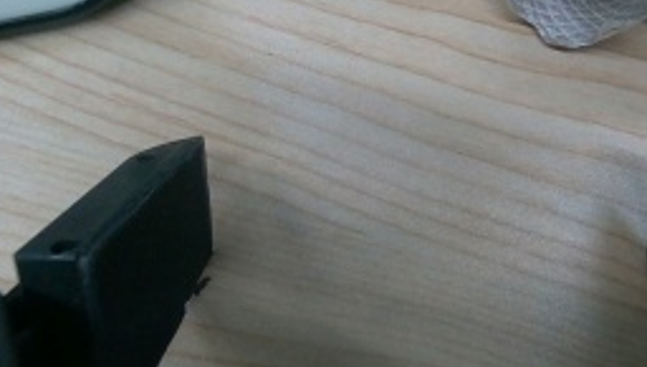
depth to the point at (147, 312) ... 0.073 meters
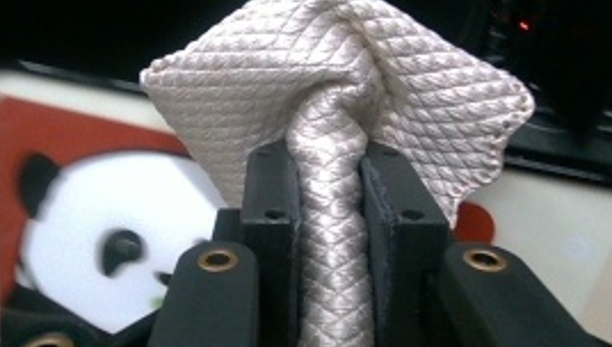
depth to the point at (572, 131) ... 1.727 meters
